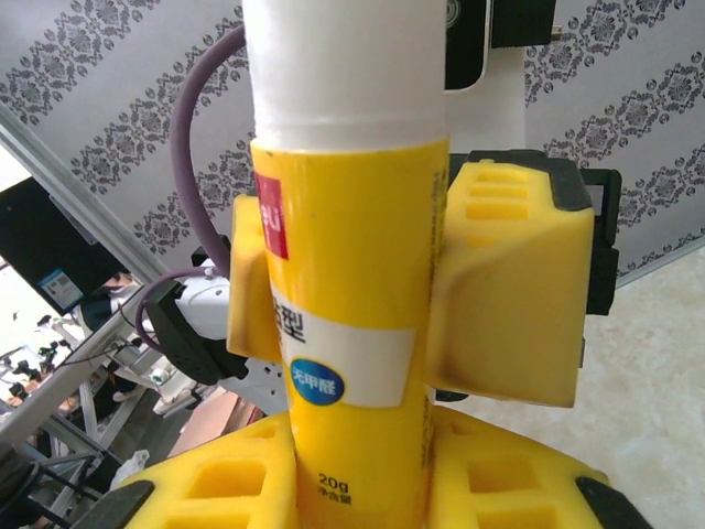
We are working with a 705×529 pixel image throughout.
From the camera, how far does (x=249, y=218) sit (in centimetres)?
8.2

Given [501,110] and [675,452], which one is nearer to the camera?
[501,110]

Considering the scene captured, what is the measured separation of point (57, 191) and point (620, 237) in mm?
925

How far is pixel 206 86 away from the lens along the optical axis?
24.78 inches

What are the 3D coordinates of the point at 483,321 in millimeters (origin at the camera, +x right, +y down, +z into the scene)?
(19, 8, 63)

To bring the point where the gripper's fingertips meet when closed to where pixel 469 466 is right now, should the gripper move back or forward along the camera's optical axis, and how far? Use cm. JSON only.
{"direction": "back", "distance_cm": 2.4}

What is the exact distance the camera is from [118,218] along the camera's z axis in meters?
0.735

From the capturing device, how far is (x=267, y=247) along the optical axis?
6.1cm

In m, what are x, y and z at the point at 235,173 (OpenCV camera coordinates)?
(-0.187, -0.152, 0.688)

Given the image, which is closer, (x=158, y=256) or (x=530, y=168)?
(x=530, y=168)

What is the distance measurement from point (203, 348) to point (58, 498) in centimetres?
337.2

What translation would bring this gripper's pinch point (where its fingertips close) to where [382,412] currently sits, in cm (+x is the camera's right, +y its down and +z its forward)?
(0.4, -1.5, -3.1)

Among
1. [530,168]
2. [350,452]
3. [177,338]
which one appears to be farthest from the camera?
[177,338]

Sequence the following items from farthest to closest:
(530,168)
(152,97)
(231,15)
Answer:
(152,97)
(231,15)
(530,168)

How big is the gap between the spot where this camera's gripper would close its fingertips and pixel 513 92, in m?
0.111

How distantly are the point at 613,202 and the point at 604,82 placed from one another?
607 millimetres

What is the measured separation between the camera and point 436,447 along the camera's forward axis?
0.073 metres

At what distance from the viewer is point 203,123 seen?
65.4cm

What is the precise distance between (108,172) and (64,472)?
3.203 meters

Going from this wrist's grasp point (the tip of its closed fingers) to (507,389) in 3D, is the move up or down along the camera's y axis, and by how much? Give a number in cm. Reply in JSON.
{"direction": "up", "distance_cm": 1.7}

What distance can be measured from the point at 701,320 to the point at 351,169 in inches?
26.35

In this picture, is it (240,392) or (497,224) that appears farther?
(240,392)

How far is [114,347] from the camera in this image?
82.7 cm

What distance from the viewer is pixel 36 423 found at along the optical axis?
80.3 centimetres

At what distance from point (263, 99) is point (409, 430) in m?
0.051

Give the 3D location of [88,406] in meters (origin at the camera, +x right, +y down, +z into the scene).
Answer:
(-2.100, 1.089, 3.411)

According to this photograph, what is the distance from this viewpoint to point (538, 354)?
0.218 feet
